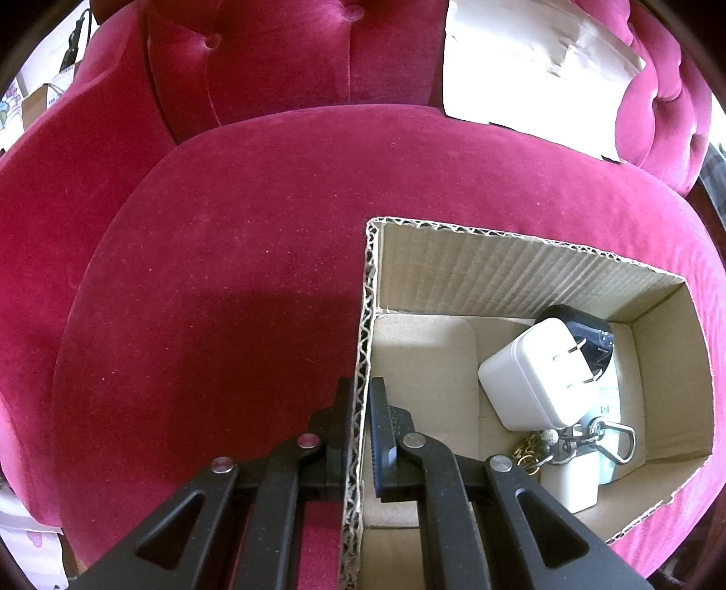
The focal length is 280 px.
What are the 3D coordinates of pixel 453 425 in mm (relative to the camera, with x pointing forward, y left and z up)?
(151, -54, -73)

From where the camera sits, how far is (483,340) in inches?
6.87

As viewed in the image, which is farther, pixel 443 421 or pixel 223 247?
pixel 223 247

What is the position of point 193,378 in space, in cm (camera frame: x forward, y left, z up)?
(17.4, 12.7, -5.4)

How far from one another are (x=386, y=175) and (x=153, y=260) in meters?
0.25

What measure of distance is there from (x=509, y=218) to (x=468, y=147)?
11.5cm

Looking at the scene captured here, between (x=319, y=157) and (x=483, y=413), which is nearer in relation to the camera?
(x=483, y=413)

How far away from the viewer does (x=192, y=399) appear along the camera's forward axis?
16.7 cm

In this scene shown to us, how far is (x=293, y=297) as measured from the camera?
0.20 meters

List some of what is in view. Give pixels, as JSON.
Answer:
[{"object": "small white block", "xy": [574, 486]}, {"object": "keyring", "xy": [613, 443]}, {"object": "white plug adapter", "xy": [536, 377]}]

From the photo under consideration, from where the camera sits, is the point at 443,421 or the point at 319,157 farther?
the point at 319,157

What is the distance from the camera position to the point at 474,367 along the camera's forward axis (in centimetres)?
16.7

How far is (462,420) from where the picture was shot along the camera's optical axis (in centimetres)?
15.2

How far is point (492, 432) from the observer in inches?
5.84

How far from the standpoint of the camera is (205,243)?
0.744ft

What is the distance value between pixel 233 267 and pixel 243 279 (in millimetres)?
18

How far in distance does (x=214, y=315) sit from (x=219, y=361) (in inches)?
1.51

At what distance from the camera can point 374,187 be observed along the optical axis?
0.24 m
